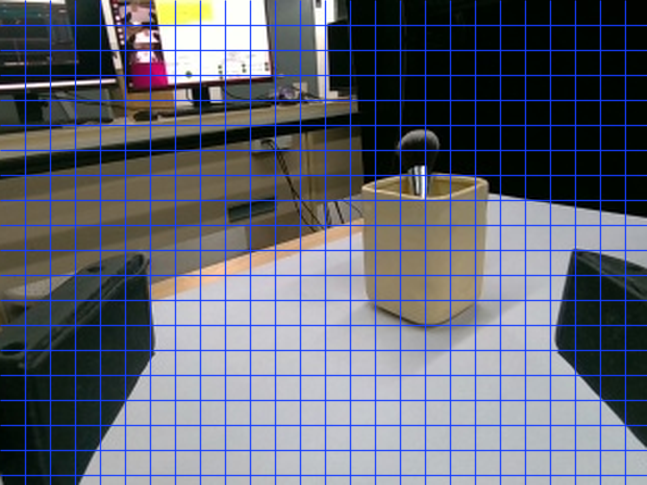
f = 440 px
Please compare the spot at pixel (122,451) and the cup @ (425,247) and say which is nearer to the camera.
The spot at pixel (122,451).
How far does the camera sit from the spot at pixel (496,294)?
Approx. 408 mm.
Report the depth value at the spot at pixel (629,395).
Approx. 78 mm.
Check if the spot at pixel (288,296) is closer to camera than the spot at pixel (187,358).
No.
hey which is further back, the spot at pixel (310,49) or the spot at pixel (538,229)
The spot at pixel (310,49).
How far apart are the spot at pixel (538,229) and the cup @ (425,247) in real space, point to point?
Approx. 312 mm.
